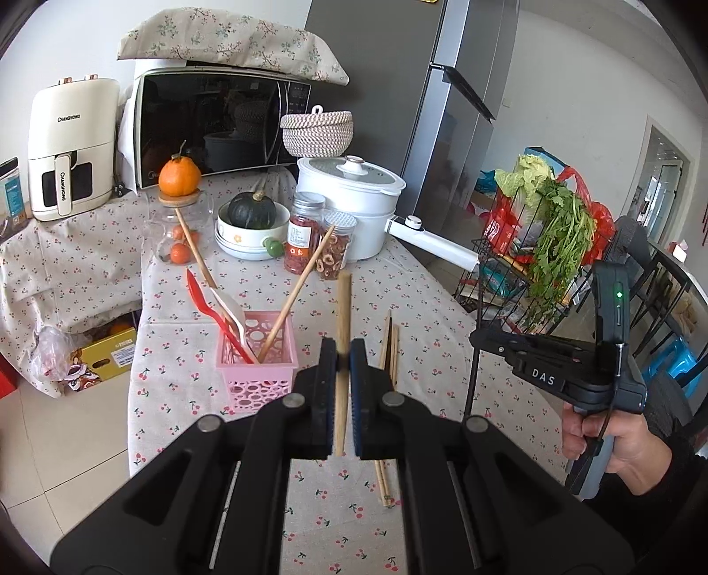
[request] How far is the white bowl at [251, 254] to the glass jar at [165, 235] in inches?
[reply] 6.7
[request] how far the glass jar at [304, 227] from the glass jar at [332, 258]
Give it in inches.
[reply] 3.1
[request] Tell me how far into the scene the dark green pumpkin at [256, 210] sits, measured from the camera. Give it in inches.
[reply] 19.1
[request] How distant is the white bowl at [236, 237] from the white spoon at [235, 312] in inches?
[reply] 10.0
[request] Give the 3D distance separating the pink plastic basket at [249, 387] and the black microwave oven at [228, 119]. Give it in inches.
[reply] 22.0
